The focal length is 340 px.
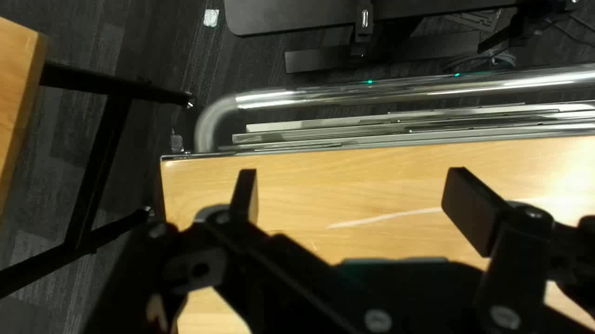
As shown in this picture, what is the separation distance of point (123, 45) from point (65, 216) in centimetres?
68.1

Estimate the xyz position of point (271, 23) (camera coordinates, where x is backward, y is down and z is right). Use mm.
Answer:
(-449, -185, -39)

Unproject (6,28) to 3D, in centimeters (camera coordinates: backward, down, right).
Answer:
(-48.3, -19.2, -41.8)

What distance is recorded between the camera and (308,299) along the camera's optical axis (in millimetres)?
75

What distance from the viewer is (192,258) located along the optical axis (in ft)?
0.33

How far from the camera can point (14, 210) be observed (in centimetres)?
130.7

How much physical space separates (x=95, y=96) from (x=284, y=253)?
1379 millimetres

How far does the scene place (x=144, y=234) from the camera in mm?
105

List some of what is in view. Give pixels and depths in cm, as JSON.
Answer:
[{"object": "rail", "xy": [395, 92], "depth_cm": 32.8}, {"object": "tabletop", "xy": [348, 189], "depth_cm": 31.3}]

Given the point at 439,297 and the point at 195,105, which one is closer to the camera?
the point at 439,297

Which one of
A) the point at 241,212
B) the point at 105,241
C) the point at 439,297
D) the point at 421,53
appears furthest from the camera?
the point at 421,53

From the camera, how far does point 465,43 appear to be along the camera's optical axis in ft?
3.41

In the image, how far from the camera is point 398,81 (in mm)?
330

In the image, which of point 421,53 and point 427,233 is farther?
point 421,53

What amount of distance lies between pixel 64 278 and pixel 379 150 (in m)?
1.47

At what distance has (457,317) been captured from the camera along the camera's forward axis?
7.7cm

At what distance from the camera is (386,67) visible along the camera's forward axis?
3.624 feet

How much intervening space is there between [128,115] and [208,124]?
101.3 cm
